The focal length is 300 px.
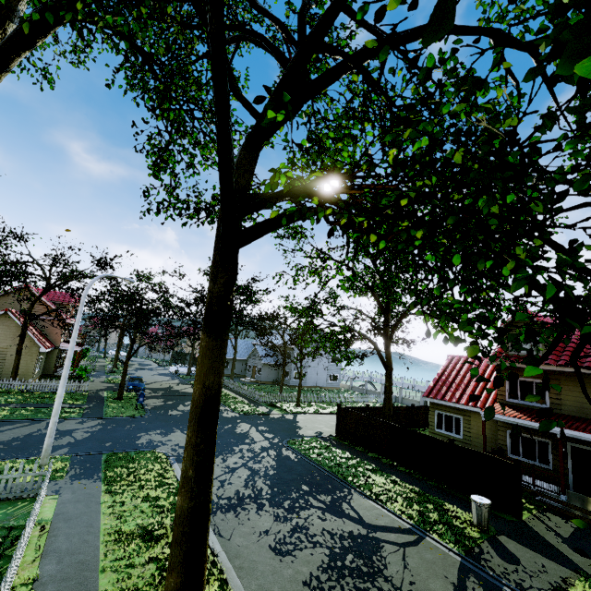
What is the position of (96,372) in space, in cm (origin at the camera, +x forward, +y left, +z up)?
(4047, 2725, -1056)

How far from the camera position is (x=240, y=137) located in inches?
581

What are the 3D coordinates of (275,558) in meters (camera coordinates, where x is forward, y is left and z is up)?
(8.46, 0.57, -7.52)

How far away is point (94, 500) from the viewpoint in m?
10.2

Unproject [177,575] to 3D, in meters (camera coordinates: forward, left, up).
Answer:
(5.42, 2.16, -5.14)

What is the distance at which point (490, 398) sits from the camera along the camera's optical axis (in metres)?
18.8

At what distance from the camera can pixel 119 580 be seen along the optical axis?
7.01 metres

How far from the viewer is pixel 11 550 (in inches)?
296

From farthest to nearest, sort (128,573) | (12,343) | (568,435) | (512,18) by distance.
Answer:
(12,343) → (568,435) → (512,18) → (128,573)

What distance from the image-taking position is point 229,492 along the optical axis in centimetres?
1190

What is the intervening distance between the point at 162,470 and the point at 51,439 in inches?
187

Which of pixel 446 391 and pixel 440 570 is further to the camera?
pixel 446 391

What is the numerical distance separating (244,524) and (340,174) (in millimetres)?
11186

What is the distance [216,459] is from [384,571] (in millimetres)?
9436

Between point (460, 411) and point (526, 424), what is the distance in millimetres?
5661

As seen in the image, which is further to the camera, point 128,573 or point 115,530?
point 115,530

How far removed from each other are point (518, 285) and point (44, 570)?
36.8 feet

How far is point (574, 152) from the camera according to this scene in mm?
2758

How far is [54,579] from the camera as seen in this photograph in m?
6.82

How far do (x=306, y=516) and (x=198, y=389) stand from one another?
26.2ft

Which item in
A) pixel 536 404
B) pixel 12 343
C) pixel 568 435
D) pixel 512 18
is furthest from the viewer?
pixel 12 343

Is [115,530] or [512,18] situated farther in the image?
[512,18]

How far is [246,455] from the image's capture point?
52.7 feet
